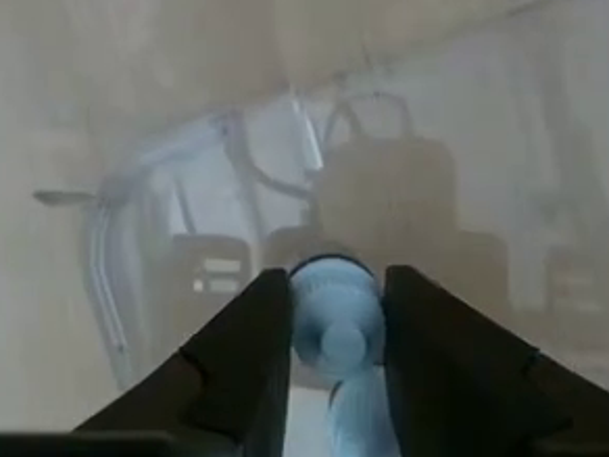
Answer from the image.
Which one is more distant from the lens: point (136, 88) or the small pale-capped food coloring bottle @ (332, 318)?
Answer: Point (136, 88).
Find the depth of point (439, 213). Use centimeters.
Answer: 17.2 centimeters.
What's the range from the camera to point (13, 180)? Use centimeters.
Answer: 18.4 centimeters.
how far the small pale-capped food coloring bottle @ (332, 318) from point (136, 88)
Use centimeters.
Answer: 10.6 centimeters.
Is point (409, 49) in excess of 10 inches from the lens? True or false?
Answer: False.
